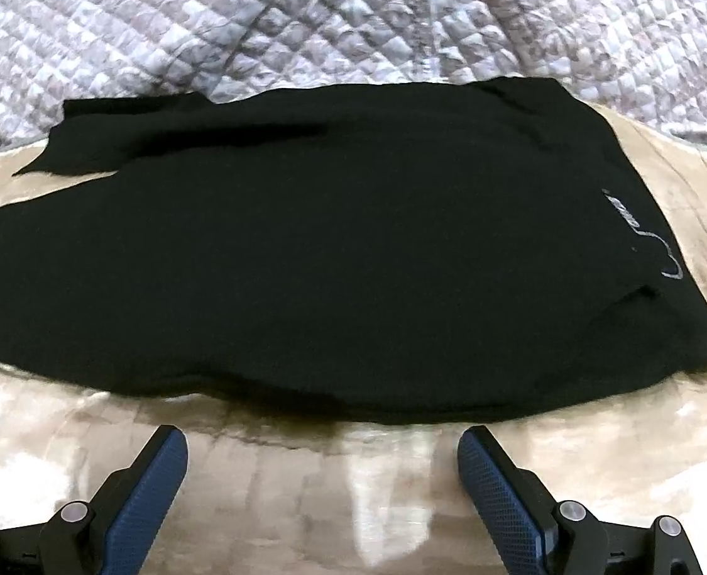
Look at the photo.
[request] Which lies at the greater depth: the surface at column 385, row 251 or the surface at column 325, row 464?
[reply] surface at column 385, row 251
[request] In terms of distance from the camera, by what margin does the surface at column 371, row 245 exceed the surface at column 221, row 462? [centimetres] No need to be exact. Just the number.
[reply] 6
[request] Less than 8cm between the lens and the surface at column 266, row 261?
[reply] nope
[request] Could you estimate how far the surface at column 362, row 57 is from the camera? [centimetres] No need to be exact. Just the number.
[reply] 39
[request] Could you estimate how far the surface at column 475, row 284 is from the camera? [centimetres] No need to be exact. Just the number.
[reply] 16
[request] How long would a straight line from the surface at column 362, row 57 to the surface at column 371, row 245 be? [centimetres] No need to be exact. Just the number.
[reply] 33
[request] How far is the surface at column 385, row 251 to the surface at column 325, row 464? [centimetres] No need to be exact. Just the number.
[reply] 10
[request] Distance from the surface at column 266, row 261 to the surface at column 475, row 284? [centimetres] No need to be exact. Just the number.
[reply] 9
